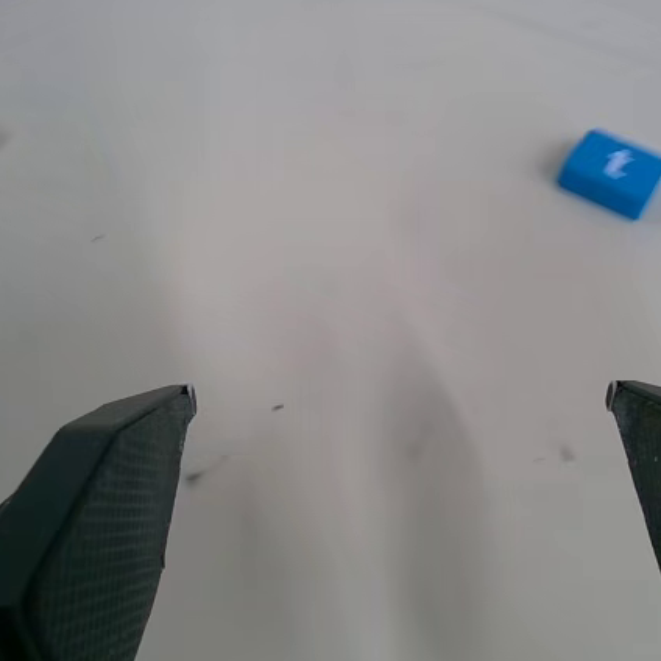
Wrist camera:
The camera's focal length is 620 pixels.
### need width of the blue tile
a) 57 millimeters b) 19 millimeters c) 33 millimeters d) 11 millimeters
c) 33 millimeters

